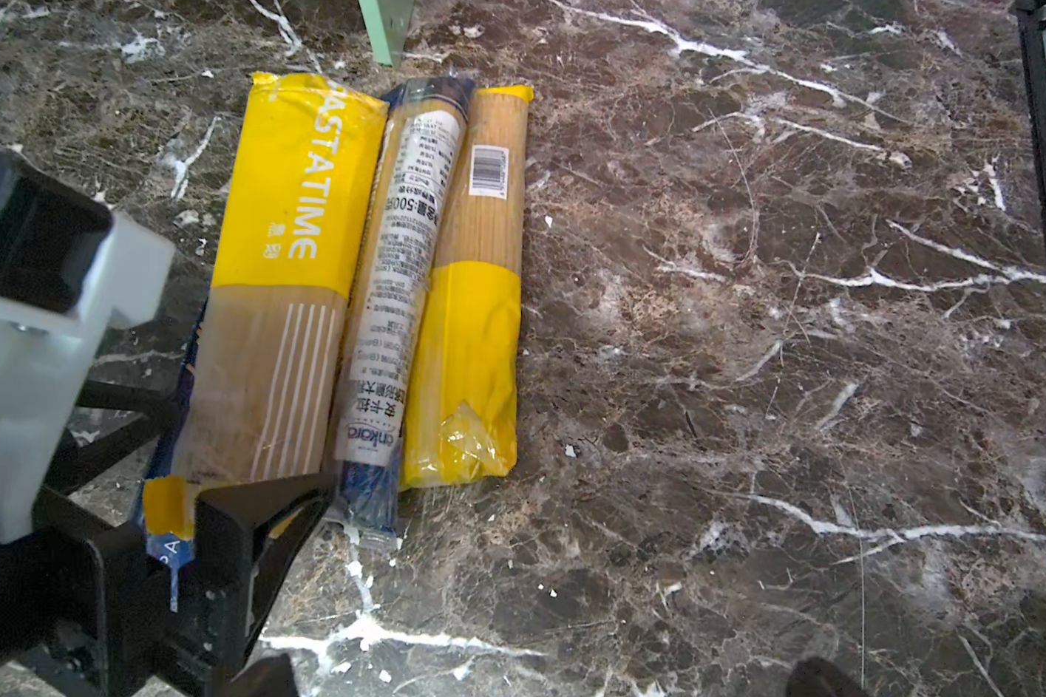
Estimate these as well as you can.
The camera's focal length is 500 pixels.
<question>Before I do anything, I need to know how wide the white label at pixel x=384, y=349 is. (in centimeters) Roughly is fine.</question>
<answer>3 cm</answer>
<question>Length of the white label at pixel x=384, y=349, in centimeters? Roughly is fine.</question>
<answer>21 cm</answer>
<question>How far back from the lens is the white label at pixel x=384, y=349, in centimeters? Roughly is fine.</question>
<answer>28 cm</answer>
